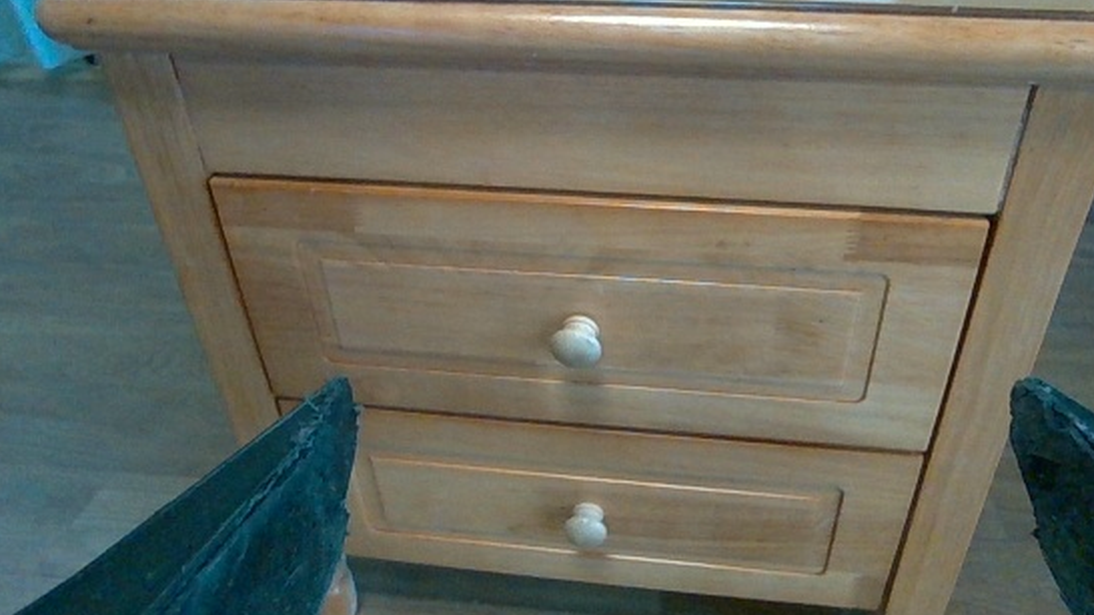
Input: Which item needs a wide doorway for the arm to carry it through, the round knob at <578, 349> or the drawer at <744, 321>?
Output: the drawer
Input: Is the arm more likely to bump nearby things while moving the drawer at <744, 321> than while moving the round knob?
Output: yes
